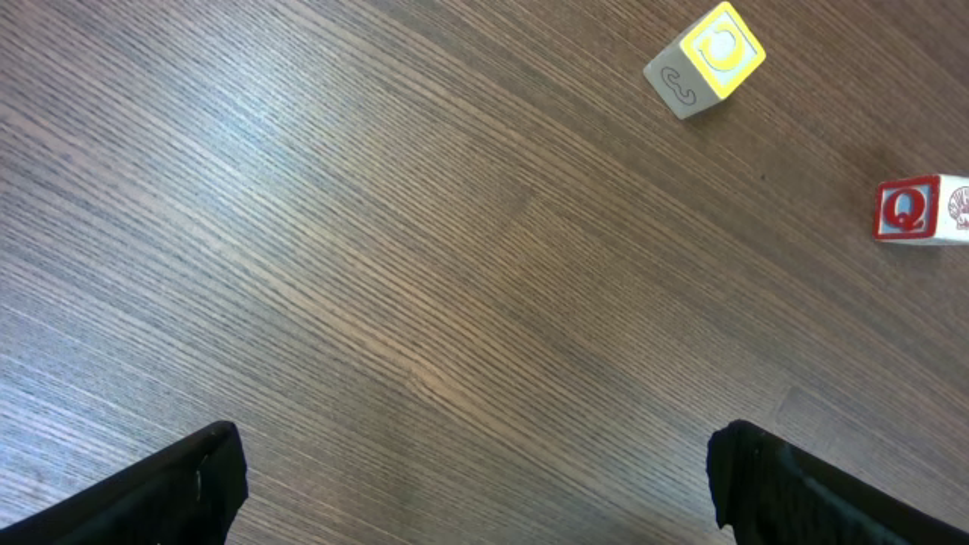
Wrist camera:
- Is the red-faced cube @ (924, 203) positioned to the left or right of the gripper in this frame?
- right
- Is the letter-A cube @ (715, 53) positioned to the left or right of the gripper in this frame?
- right
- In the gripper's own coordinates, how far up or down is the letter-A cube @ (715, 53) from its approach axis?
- up by 0.065 metres
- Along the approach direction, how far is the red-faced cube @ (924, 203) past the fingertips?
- 0.149 metres
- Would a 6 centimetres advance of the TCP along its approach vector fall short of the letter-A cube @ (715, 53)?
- yes
